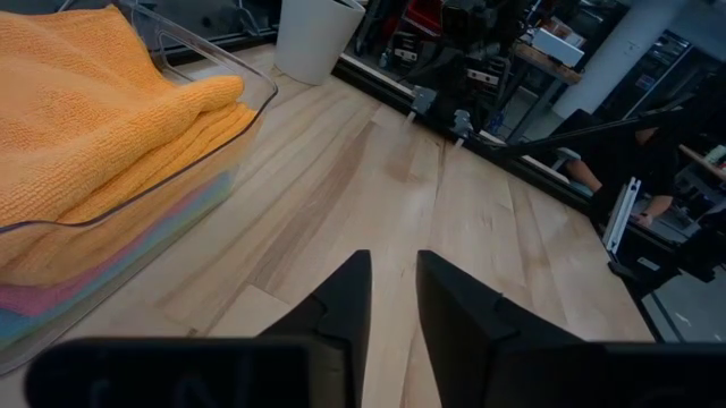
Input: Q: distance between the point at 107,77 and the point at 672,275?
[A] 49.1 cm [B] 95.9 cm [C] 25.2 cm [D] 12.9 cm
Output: B
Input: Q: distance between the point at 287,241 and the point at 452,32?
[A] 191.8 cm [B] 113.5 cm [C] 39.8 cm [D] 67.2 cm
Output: C
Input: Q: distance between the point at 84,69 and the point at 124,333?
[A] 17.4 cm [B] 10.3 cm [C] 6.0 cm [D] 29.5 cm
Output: A
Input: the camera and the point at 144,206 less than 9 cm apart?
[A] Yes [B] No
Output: B
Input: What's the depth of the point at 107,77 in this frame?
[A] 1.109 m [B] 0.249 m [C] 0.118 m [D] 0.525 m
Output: B
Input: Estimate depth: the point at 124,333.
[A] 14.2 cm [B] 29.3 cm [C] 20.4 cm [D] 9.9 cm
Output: C
